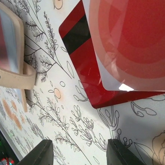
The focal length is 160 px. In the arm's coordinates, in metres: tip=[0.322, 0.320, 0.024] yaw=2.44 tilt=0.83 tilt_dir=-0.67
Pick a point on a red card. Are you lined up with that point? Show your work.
Red card: at (88, 71)
Spot straight below the gripper: (99, 135)
Error right in the image ≈ -0.008 m
Error up in the image ≈ 0.043 m
Image right, in the arm's axes = (cos(yaw), sin(yaw)) = (cos(2.44), sin(2.44)) = (-0.764, 0.645)
Image up, in the arm's axes = (-sin(yaw), cos(yaw)) = (-0.645, -0.764)
Move = error right × image right + error up × image up = -0.008 × (-0.764, 0.645) + 0.043 × (-0.645, -0.764) = (-0.022, -0.038) m
Goal = tip + move = (0.322, 0.320) + (-0.022, -0.038) = (0.300, 0.282) m
Distance to move = √((-0.022)² + (-0.038)²) = 0.044 m
Lined up (within 0.02 m)? 0.044 ≥ 0.02, so no
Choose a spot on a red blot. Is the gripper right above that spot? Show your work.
Red blot: at (158, 41)
Spot straight below the gripper: (99, 135)
Error right in the image ≈ 0.027 m
Error up in the image ≈ 0.062 m
Image right, in the arm's axes = (cos(yaw), sin(yaw)) = (cos(2.44), sin(2.44)) = (-0.764, 0.645)
Image up, in the arm's axes = (-sin(yaw), cos(yaw)) = (-0.645, -0.764)
Move = error right × image right + error up × image up = 0.027 × (-0.764, 0.645) + 0.062 × (-0.645, -0.764) = (-0.061, -0.030) m
Goal = tip + move = (0.322, 0.320) + (-0.061, -0.030) = (0.261, 0.290) m
Distance to move = √((-0.061)² + (-0.030)²) = 0.068 m
Lined up (within 0.02 m)? 0.068 ≥ 0.02, so no
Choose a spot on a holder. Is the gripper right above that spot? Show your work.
Holder: at (18, 41)
Spot straight below the gripper: (99, 135)
Error right in the image ≈ -0.081 m
Error up in the image ≈ 0.052 m
Image right, in the arm's axes = (cos(yaw), sin(yaw)) = (cos(2.44), sin(2.44)) = (-0.764, 0.645)
Image up, in the arm's axes = (-sin(yaw), cos(yaw)) = (-0.645, -0.764)
Move = error right × image right + error up × image up = -0.081 × (-0.764, 0.645) + 0.052 × (-0.645, -0.764) = (0.028, -0.092) m
Goal = tip + move = (0.322, 0.320) + (0.028, -0.092) = (0.350, 0.228) m
Distance to move = √(0.028² + (-0.092)²) = 0.096 m
Lined up (within 0.02 m)? 0.096 ≥ 0.02, so no
